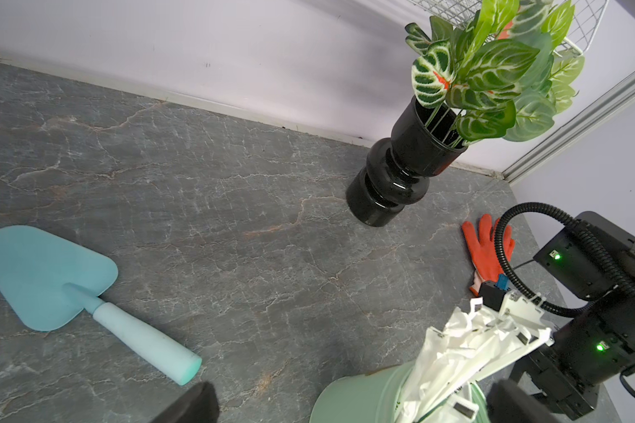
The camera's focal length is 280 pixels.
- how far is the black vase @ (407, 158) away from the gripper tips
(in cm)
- Around 30.4cm, I'd say.
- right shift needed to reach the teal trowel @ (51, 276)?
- No.
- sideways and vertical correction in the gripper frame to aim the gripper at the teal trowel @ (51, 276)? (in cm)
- Go 26.7cm to the left and 5.7cm down.
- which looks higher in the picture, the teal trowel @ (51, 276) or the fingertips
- The teal trowel @ (51, 276) is higher in the picture.
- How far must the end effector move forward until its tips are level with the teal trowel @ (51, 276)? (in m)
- The teal trowel @ (51, 276) is 0.151m ahead.
